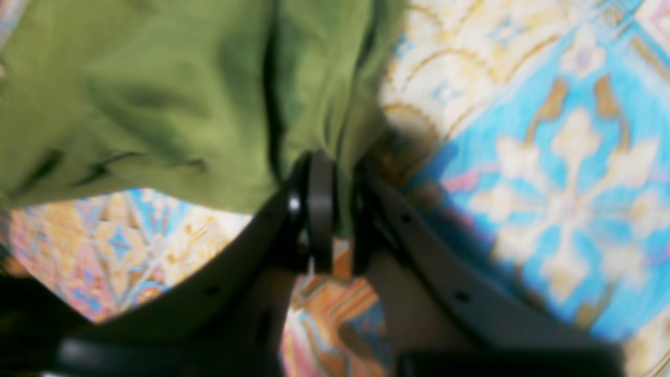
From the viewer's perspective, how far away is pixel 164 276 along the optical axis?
213 mm

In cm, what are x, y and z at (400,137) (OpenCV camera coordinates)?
(2.8, -2.2, 12.0)

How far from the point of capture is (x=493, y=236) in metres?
0.106

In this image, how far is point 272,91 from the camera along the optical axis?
5.19 inches

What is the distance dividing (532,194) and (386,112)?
6.2 cm

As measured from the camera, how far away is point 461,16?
106mm

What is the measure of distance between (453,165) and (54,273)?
0.419 m

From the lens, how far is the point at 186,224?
0.642ft

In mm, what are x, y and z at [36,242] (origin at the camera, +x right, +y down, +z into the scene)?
(-343, 62, 326)

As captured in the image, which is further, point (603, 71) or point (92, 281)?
point (92, 281)

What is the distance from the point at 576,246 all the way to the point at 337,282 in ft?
0.316

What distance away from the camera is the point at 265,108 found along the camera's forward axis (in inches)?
5.20

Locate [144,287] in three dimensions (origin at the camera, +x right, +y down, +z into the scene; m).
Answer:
(-0.151, 0.078, 0.227)

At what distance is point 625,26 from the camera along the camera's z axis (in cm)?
8.5

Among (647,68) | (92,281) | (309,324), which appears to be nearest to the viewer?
(647,68)

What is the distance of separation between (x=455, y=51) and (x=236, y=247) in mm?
103

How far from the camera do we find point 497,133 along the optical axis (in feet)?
0.338

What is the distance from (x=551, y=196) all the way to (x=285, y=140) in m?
0.105

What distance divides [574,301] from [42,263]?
0.476 meters

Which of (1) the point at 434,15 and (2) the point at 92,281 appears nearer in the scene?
(1) the point at 434,15

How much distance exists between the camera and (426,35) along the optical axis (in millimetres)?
112

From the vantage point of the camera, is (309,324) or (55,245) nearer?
(309,324)

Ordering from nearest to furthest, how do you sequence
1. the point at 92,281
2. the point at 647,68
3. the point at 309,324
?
the point at 647,68 → the point at 309,324 → the point at 92,281
